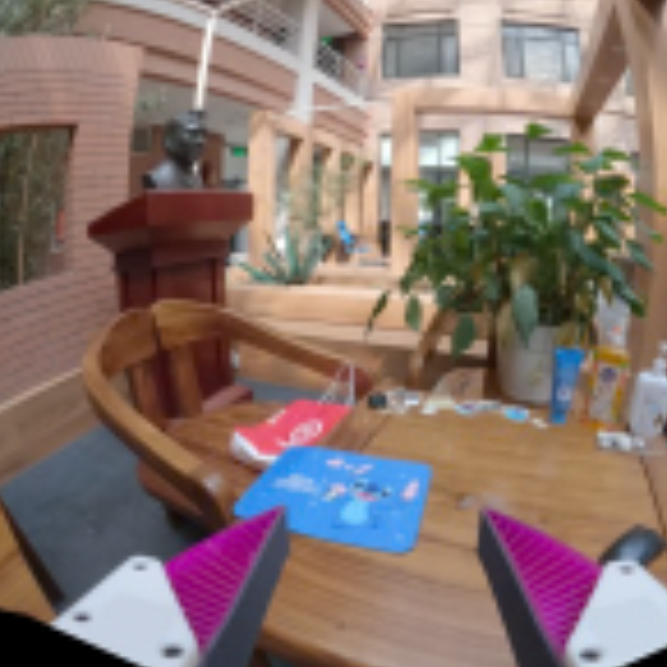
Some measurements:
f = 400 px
Q1. Estimate depth: the bottle near (650, 397). (in cm) No need to be exact. Answer in a sentence.
A1. From the viewpoint of this photo, the bottle near (650, 397) is 61 centimetres away.

Q2. Estimate the distance from the camera to the blue mouse mat near (338, 494). (in cm) No need to be exact. Answer in a sentence.
A2. Measured from the camera, the blue mouse mat near (338, 494) is 55 centimetres away.

Q3. Find the distance between the surface at (186, 66) and the camera. (in cm) No need to be exact. Answer in a sentence.
A3. Looking through the camera, the surface at (186, 66) is about 397 centimetres away.

